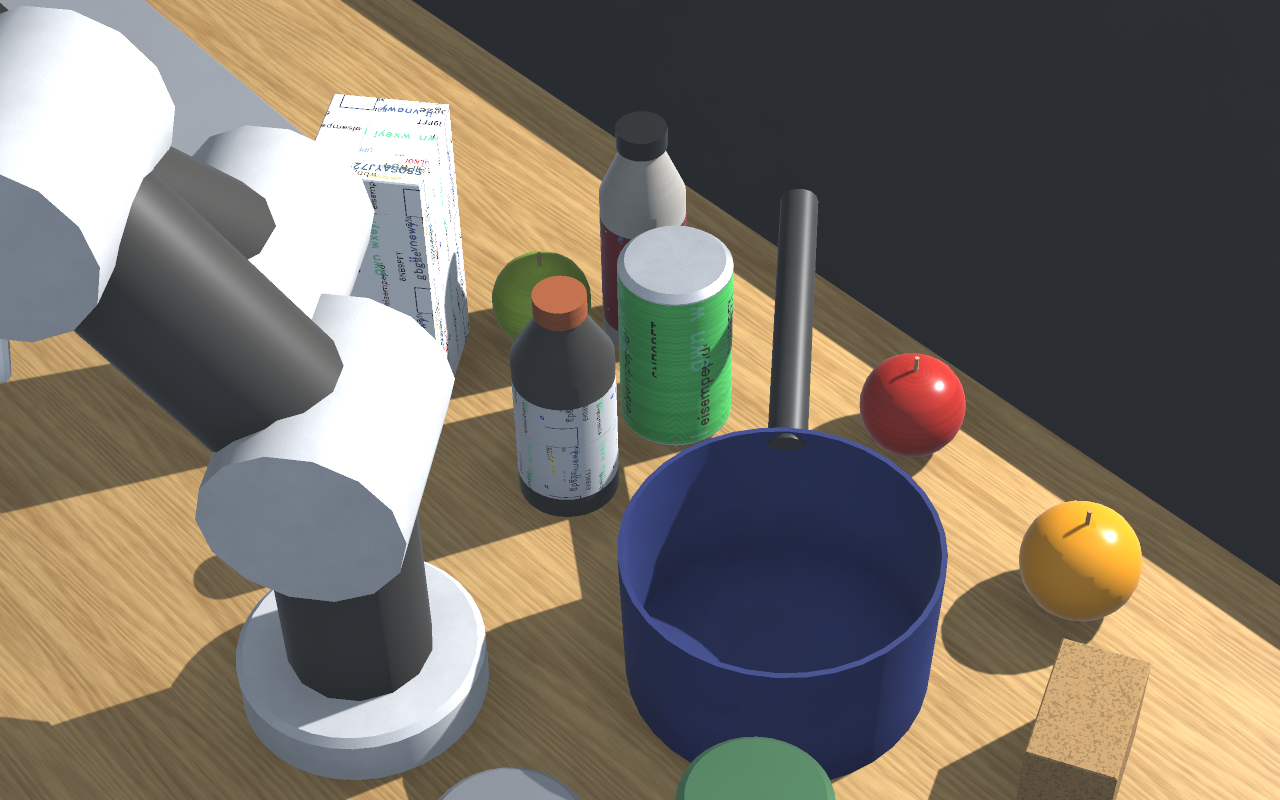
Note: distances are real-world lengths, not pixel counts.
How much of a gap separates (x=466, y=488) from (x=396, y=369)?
258 mm

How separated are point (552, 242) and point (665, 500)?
0.307 meters

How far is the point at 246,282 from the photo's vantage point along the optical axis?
1.046 metres

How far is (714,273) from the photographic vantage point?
4.234ft

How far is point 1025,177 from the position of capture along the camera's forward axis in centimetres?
159.1

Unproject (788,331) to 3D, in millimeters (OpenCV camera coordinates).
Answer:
(83, -38, 1279)

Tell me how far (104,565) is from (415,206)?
0.272m

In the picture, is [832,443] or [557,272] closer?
[832,443]

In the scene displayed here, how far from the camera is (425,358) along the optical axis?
43.93 inches

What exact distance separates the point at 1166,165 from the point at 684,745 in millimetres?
538

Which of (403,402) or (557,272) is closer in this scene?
(403,402)

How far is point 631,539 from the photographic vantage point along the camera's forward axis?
1215mm

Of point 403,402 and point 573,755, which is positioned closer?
point 403,402

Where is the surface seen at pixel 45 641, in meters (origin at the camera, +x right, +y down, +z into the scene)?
(-0.328, 0.133, 1.269)

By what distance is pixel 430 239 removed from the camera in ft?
4.274

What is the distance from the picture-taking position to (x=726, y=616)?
49.95 inches

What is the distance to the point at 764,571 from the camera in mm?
1291
